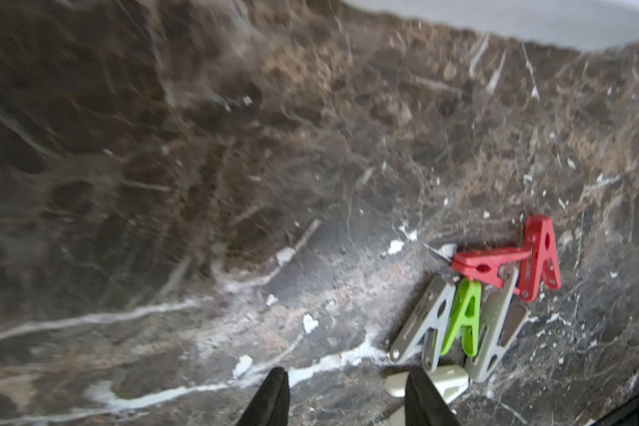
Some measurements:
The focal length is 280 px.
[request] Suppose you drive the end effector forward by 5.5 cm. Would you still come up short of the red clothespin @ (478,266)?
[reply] yes
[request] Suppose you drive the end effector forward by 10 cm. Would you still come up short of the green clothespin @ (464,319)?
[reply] no
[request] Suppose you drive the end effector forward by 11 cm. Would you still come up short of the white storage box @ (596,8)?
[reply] no
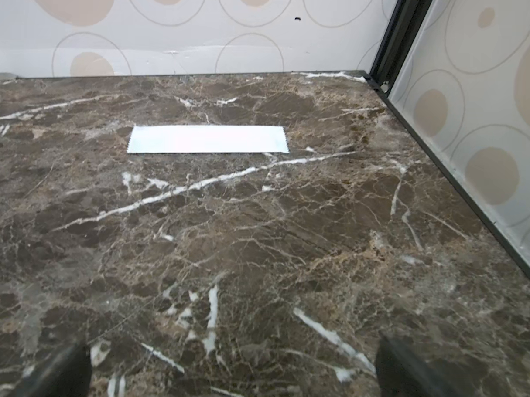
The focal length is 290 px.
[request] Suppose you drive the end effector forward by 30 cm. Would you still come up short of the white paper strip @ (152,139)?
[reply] no
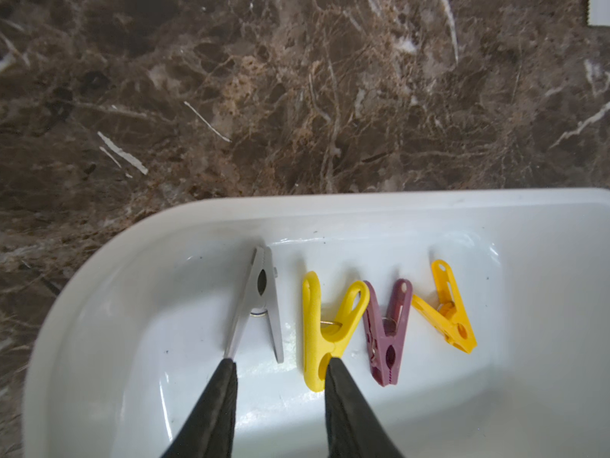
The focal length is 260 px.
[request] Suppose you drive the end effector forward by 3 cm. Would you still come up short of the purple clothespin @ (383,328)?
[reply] yes
